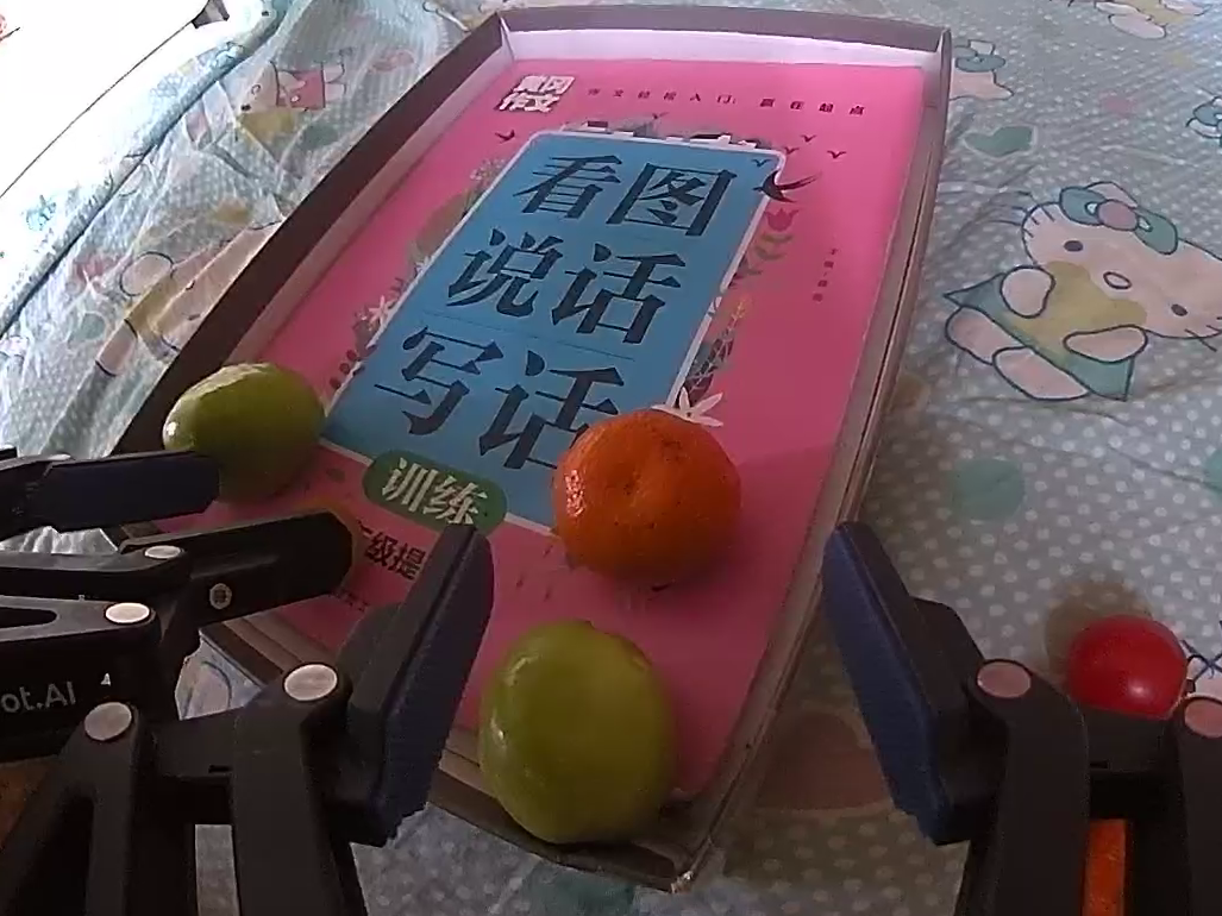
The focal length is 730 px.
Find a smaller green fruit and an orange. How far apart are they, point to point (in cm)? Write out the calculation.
Smaller green fruit: pixel (257, 421), depth ≈ 19.4 cm
Orange: pixel (647, 491), depth ≈ 15.5 cm
Offset across the image ≈ 11.8 cm
Depth offset = 19.4 - 15.5 = 3.9 cm
Total distance = √(offset across the image² + depth offset²) = √(11.8² + 3.9²) = 12.4 cm
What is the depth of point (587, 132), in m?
0.304
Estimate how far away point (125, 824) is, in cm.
4.6
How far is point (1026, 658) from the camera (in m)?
0.150
